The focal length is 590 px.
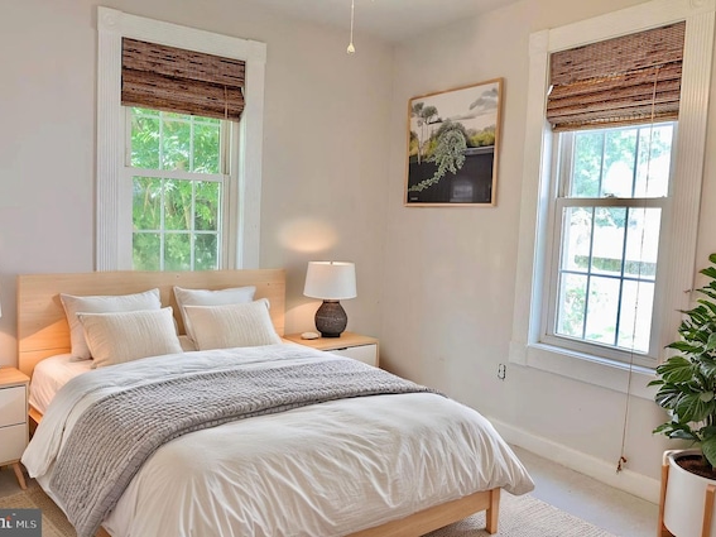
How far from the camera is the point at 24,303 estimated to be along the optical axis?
317 centimetres

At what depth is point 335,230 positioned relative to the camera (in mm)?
4410

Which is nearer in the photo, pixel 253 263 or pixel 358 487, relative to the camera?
pixel 358 487

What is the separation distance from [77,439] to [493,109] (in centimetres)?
298

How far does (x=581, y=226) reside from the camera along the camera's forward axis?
11.3 ft

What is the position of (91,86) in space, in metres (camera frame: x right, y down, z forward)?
(-1.50, -1.03, 3.33)

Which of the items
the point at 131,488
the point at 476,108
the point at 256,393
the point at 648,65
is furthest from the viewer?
the point at 476,108

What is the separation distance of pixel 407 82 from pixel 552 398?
2497 mm

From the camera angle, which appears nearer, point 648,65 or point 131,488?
point 131,488

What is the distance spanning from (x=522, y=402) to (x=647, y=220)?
4.36ft

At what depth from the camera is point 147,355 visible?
3.07 meters

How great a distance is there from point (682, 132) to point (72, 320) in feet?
10.8

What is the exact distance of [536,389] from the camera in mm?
3600

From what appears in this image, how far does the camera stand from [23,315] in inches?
125

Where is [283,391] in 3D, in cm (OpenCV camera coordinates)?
(-32, 53, 253)

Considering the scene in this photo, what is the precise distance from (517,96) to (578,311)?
137cm

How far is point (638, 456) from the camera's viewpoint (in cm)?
309

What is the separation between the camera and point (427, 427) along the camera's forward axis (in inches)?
94.8

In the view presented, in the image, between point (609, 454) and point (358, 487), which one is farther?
point (609, 454)

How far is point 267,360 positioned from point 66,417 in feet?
3.17

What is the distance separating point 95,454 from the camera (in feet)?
7.26

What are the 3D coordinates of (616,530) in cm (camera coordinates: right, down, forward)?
(120, 121, 274)

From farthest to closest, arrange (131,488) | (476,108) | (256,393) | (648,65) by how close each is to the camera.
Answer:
(476,108)
(648,65)
(256,393)
(131,488)
